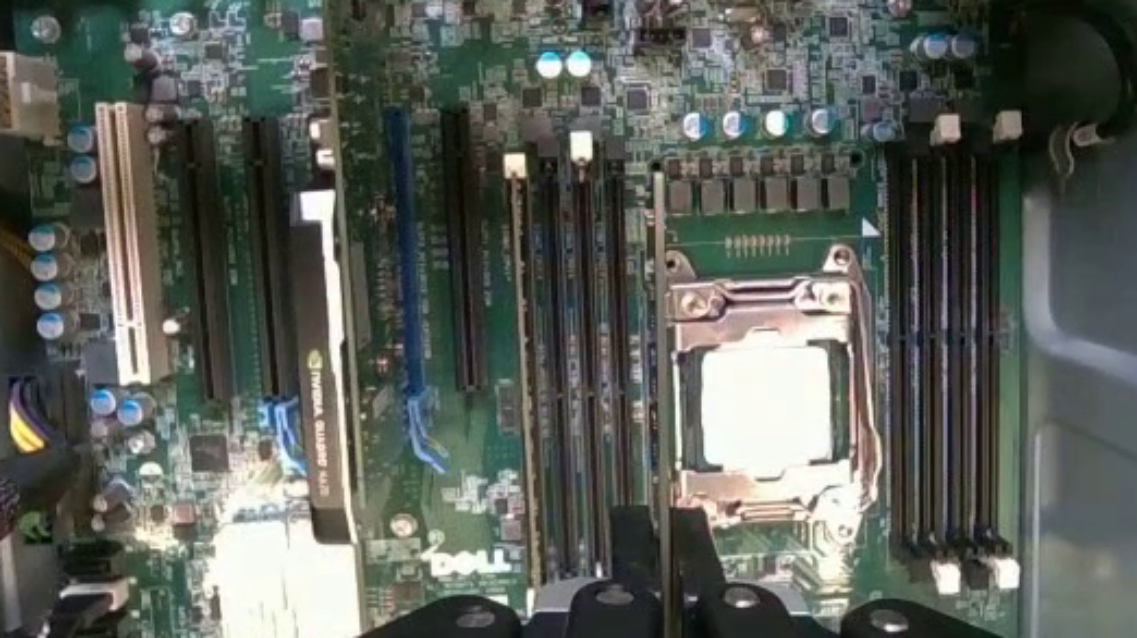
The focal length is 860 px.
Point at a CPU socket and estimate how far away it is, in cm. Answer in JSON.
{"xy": [772, 353], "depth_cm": 28.0}
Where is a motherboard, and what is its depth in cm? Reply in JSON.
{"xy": [428, 271], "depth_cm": 27.8}
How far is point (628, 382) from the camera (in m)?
0.28
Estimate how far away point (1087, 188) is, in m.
0.26
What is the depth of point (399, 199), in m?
0.28
